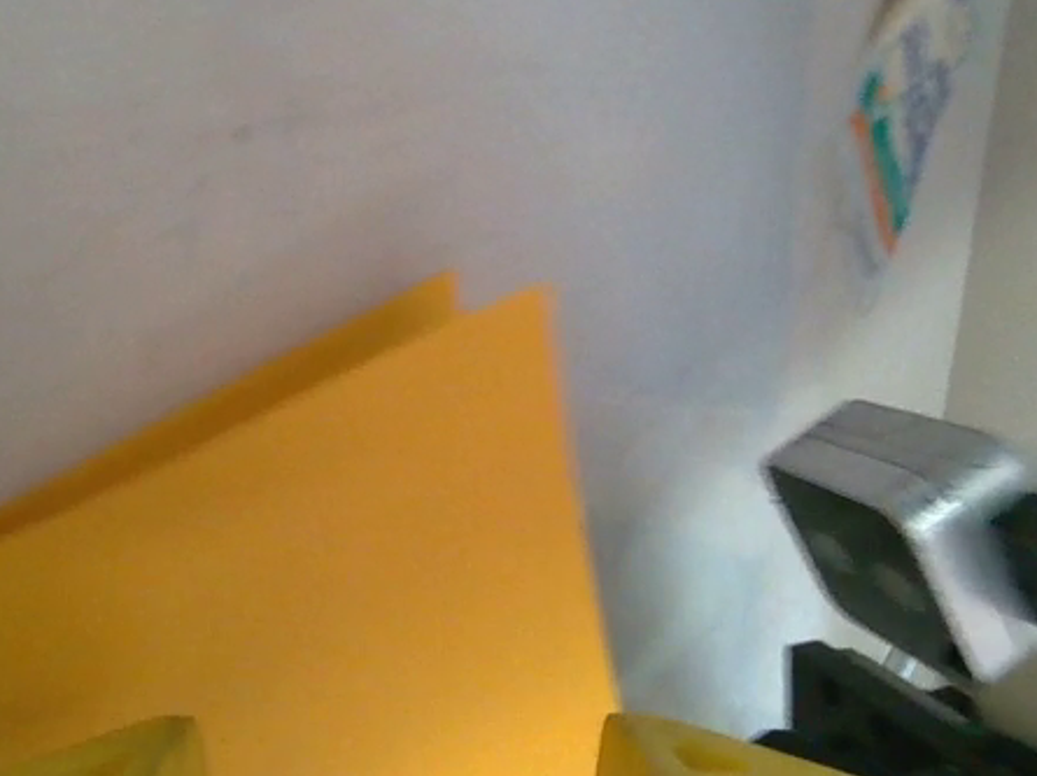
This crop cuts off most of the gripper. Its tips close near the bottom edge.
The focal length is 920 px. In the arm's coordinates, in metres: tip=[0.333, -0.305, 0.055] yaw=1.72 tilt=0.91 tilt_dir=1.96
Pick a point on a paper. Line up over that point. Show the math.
Paper: at (339, 539)
Where the gripper would land: (175, 651)
Gap right in the image: about 0.027 m
Gap up in the image: about 0.007 m
Image right, in the arm's axes = (cos(yaw), sin(yaw)) = (cos(1.72), sin(1.72)) = (-0.149, 0.989)
Image up, in the arm's axes = (-sin(yaw), cos(yaw)) = (-0.989, -0.149)
Move = gap right * image right + gap up * image up = 0.027 * (-0.149, 0.989) + 0.007 * (-0.989, -0.149) = (-0.011, 0.026) m
Target = tip + move = (0.333, -0.305) + (-0.011, 0.026) = (0.322, -0.279) m
Distance to move = sqrt((-0.011)^2 + 0.026^2) = 0.028 m
Already lined up (within 0.02 m)? 0.028 >= 0.02, so no
